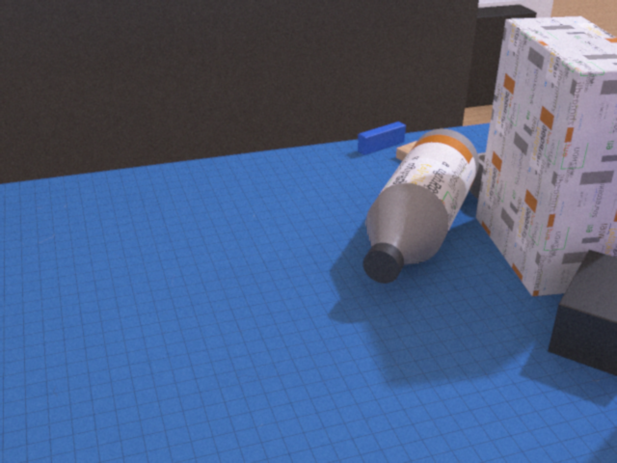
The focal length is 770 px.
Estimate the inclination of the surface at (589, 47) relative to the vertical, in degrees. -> 90
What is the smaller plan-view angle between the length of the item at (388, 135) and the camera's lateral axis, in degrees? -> 37
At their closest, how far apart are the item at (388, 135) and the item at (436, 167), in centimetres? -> 7.9
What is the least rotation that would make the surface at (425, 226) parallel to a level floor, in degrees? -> 58
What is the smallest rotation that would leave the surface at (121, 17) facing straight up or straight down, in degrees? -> 90
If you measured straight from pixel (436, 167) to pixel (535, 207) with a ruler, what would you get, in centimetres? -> 10.4
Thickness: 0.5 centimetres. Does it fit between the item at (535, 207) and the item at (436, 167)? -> yes
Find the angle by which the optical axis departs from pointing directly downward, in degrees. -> 59
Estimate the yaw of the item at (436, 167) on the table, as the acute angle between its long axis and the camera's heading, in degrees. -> 22
